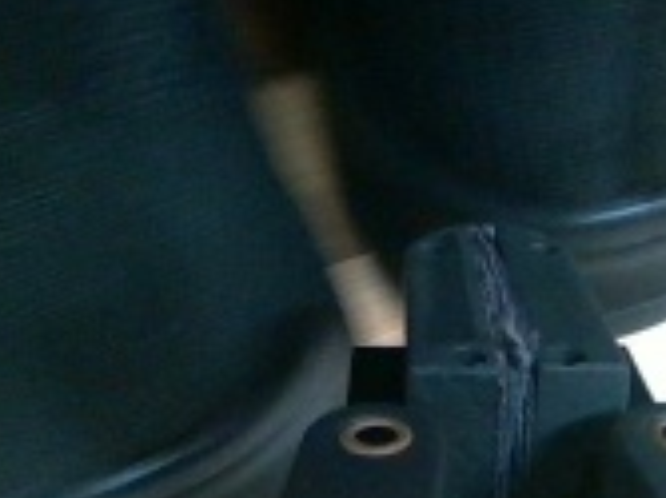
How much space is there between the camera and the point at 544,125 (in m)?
0.14

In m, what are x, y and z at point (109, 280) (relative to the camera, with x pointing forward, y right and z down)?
(0.104, -0.026, 0.004)

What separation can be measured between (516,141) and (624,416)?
74 mm

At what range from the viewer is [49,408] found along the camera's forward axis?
11.2 centimetres

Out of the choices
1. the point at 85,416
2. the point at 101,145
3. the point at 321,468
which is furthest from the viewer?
the point at 85,416

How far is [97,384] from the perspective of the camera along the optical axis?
4.40 inches

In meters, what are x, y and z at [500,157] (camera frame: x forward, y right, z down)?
(0.144, 0.028, -0.015)

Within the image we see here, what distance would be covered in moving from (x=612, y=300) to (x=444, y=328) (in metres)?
0.08

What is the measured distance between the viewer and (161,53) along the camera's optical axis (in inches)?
3.69

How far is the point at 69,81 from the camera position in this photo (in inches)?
3.46

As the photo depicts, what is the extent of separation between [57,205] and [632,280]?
4.04 inches

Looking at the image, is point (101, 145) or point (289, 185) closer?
point (101, 145)

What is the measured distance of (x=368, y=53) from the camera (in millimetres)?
159

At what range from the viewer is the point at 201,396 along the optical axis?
120mm

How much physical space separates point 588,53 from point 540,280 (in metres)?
0.05

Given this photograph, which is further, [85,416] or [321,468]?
[85,416]

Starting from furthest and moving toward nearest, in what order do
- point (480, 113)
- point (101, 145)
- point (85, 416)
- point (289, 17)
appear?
point (289, 17)
point (480, 113)
point (85, 416)
point (101, 145)

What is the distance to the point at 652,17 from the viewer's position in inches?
5.01

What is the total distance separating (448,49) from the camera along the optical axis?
0.14m

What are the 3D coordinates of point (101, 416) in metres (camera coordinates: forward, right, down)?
(0.115, -0.030, 0.022)

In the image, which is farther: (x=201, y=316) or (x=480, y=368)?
(x=201, y=316)
